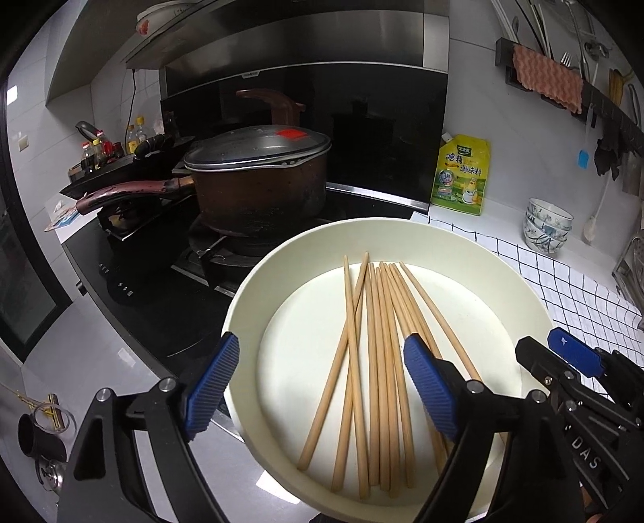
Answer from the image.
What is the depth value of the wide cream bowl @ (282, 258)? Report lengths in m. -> 0.233 m
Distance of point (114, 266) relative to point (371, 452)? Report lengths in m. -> 0.490 m
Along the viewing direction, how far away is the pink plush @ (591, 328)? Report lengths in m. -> can't see any pink plush
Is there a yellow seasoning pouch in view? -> yes
